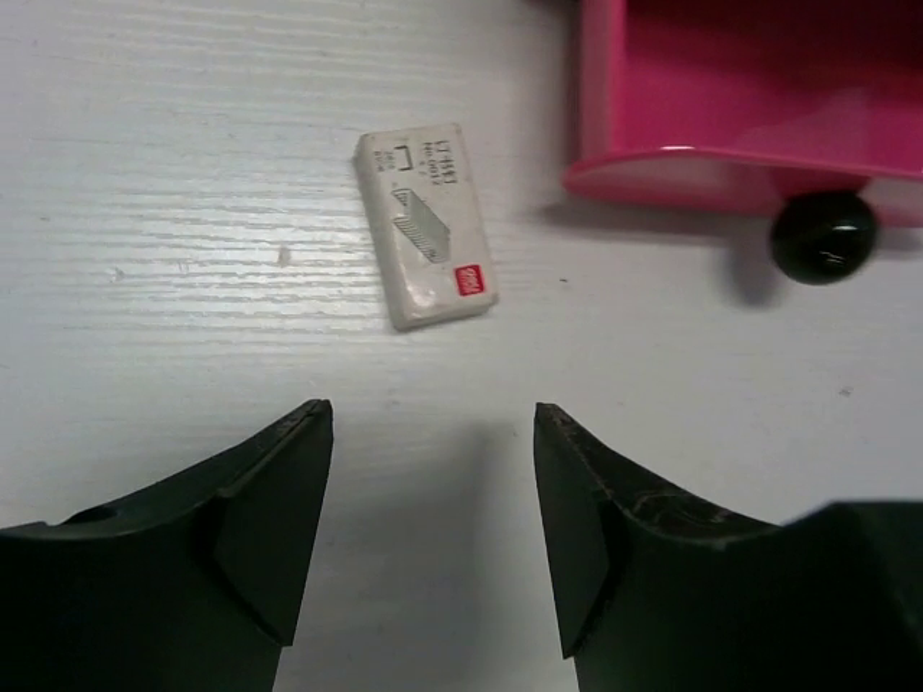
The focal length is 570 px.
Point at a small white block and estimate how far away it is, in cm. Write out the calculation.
Location: (426, 224)
Opposite edges: (405, 130), (448, 319)
Span in the image = sqrt((448 - 405)^2 + (319 - 130)^2) = 194 px
Actual span: about 5.7 cm
Depth = focal length * actual span / span in the image = 570 * 5.7 / 194 = 16.7 cm
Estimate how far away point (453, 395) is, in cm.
18.1
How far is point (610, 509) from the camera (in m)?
0.078
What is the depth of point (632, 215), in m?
0.201
